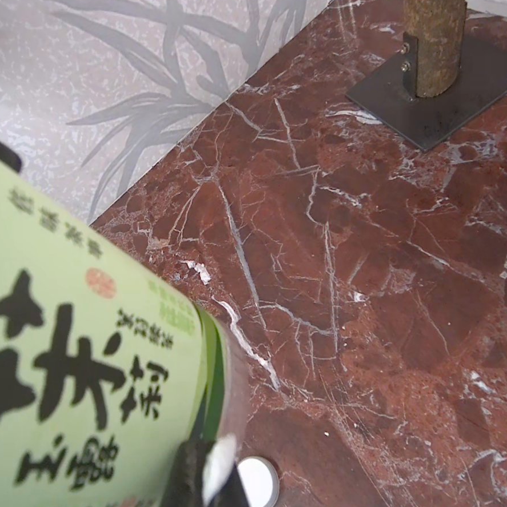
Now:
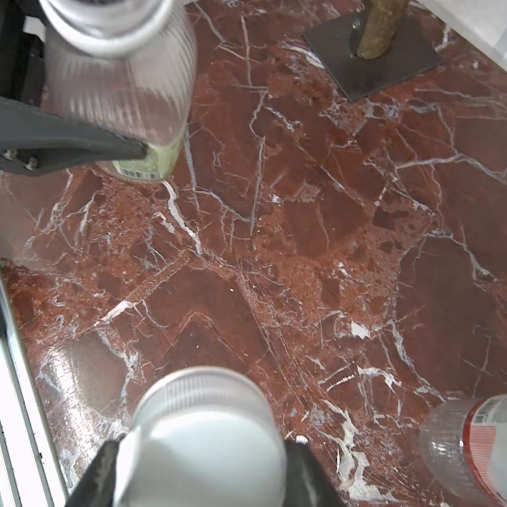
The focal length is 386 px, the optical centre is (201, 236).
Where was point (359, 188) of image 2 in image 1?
[471, 259]
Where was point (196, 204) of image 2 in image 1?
[263, 323]
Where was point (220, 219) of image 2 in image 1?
[294, 337]
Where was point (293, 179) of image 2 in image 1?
[375, 267]
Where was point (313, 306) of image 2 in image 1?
[449, 447]
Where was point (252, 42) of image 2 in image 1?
[292, 121]
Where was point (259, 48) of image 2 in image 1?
[300, 125]
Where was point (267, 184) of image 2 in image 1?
[343, 281]
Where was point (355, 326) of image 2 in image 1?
out of view
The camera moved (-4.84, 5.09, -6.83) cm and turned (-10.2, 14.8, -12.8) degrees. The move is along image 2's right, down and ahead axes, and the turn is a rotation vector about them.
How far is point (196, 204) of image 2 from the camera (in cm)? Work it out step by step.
Same point in image 1: (263, 323)
Lens distortion: small, but non-square pixels can throw off triangulation
Depth ≈ 49.4 cm
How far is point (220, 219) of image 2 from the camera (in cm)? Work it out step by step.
Same point in image 1: (294, 337)
Lens distortion: small, but non-square pixels can throw off triangulation
Depth ≈ 48.2 cm
